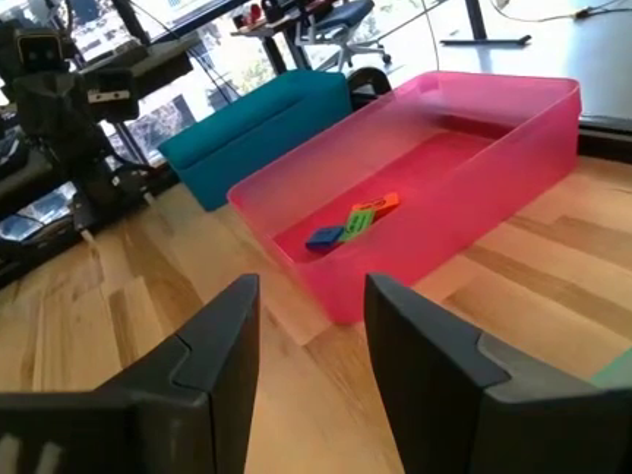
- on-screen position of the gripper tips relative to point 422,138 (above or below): Below.
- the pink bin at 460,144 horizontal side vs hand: Right.
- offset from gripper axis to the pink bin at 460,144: Right: 0.180 meters; down: 0.049 meters.
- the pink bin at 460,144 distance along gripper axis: 0.382 meters.
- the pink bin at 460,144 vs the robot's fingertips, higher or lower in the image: Higher.
